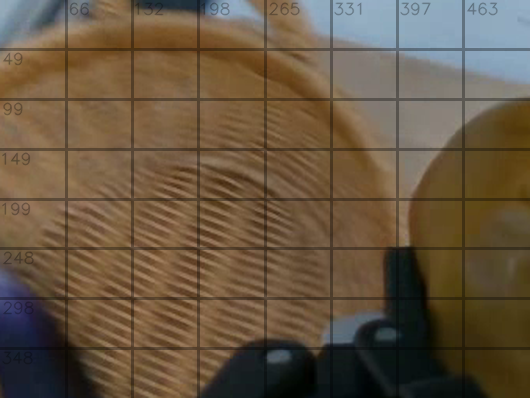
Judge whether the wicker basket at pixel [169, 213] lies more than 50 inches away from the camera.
No.
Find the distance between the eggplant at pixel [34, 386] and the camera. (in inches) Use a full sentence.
The eggplant at pixel [34, 386] lies at roughly 17.3 inches from the camera.
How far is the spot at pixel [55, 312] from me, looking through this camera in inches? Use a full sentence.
The z-distance from the camera to the spot at pixel [55, 312] is 18.7 inches.
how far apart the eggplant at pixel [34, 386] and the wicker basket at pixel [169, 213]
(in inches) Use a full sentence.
The real-world distance between the eggplant at pixel [34, 386] and the wicker basket at pixel [169, 213] is approximately 3.9 inches.
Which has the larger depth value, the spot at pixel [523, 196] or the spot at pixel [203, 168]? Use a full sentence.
Comparing the spot at pixel [523, 196] with the spot at pixel [203, 168], the object at greater depth is the spot at pixel [203, 168].
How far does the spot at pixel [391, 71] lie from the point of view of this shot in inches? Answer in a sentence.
The camera's distance to the spot at pixel [391, 71] comes out to 19.4 inches.
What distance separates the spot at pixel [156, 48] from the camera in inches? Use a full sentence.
The z-distance from the camera to the spot at pixel [156, 48] is 17.9 inches.
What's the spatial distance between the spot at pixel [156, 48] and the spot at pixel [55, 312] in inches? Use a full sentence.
As the crow flies, the spot at pixel [156, 48] to the spot at pixel [55, 312] is 5.4 inches.
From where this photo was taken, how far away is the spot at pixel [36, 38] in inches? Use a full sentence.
Seen from the camera, the spot at pixel [36, 38] lies at a depth of 18.1 inches.
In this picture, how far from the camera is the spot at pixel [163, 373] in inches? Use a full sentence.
The spot at pixel [163, 373] is at a depth of 17.7 inches.
